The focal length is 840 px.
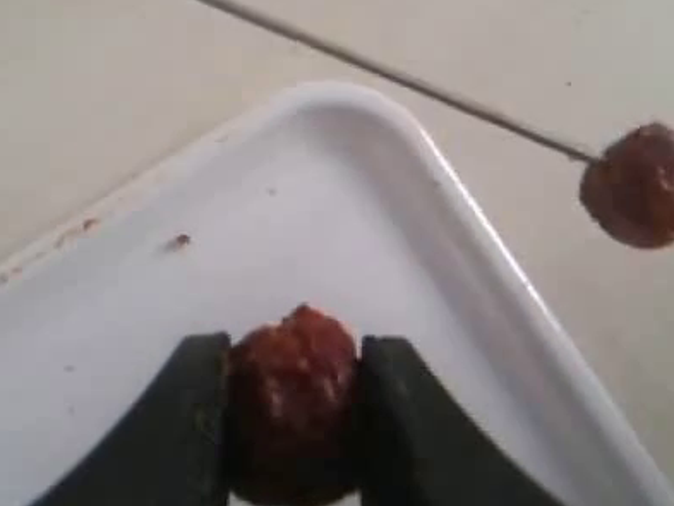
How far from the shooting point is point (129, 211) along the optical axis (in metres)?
0.216

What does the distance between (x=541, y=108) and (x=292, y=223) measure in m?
0.076

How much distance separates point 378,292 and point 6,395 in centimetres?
9.9

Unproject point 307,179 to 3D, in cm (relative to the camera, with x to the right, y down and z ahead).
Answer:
(-0.8, -2.0, 22.6)

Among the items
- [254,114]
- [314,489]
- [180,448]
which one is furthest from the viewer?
[254,114]

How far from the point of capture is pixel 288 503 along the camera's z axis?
11.4 cm

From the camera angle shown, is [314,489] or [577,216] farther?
[577,216]

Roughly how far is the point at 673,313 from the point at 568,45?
0.078 meters

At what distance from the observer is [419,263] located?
0.228 m

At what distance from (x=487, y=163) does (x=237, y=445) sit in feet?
0.468

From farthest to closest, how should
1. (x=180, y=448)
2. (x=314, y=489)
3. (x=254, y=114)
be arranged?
(x=254, y=114) → (x=314, y=489) → (x=180, y=448)

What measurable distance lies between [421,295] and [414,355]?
116mm

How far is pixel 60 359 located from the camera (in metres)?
0.219

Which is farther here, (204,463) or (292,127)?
(292,127)

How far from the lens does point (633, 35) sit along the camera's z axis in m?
0.238

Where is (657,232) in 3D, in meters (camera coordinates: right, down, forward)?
(0.087, -0.006, 0.236)

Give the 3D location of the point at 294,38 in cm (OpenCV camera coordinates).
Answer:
(-1.2, -5.9, 23.0)

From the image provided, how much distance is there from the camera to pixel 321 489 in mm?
112

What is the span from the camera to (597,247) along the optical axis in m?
0.235

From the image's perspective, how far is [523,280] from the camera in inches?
8.77

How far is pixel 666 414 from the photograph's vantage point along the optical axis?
0.234 metres

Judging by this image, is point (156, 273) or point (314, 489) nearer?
point (314, 489)

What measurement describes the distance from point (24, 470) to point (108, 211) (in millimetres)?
68
